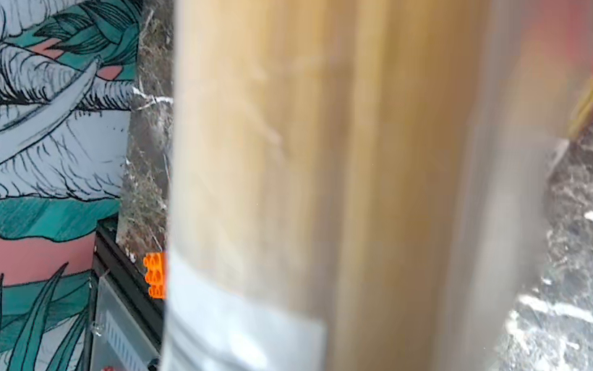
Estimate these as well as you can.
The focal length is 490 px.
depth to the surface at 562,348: 26.1 cm
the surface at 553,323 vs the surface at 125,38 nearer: The surface at 553,323
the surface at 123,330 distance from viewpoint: 63.2 cm
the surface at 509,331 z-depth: 28.0 cm
